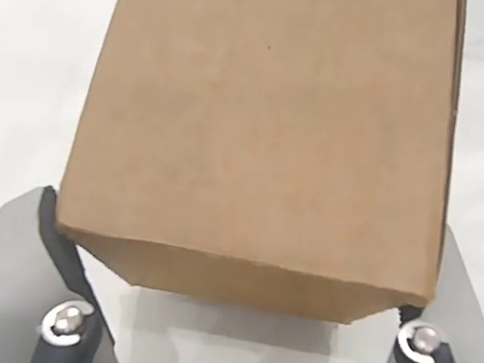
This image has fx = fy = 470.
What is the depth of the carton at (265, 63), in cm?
10.7
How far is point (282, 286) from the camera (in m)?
0.112
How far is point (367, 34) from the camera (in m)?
0.108
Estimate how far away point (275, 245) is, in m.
0.090
